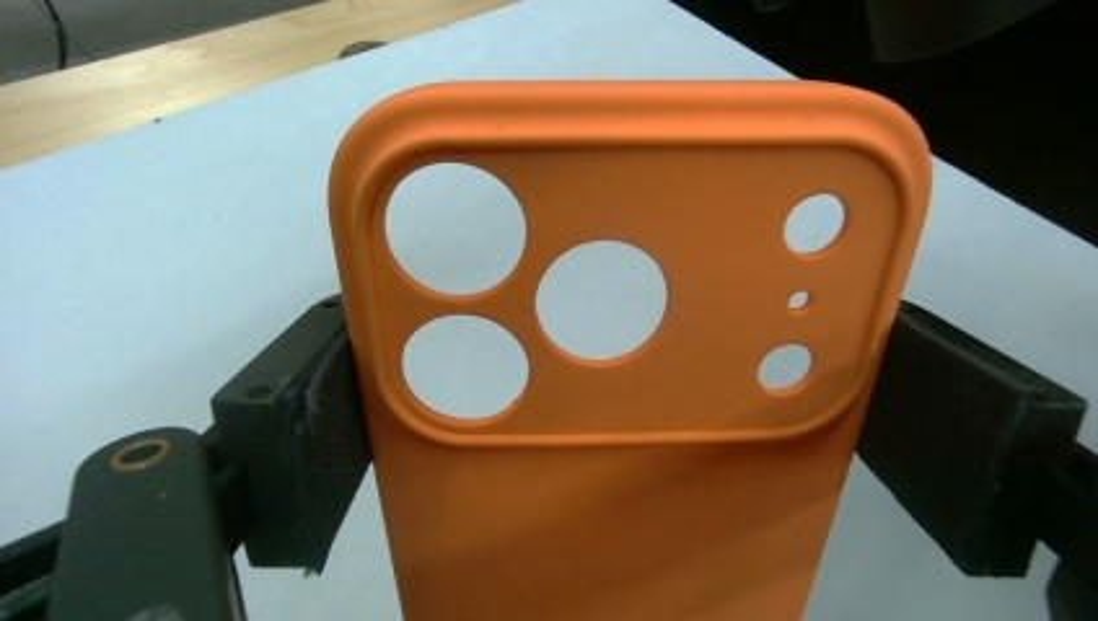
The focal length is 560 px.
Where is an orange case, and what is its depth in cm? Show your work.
Pixel: (630, 500)
Edges: (356, 351), (879, 351)
Span in the image = 879 − 356 = 523 px
Physical span ≈ 7.1 cm
Distance from the camera = focal length × physical span / span in the image = 560 × 7.1 / 523 = 7.6 cm
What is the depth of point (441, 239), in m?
0.290
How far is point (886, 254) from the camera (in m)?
0.070
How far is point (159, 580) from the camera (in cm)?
4.7
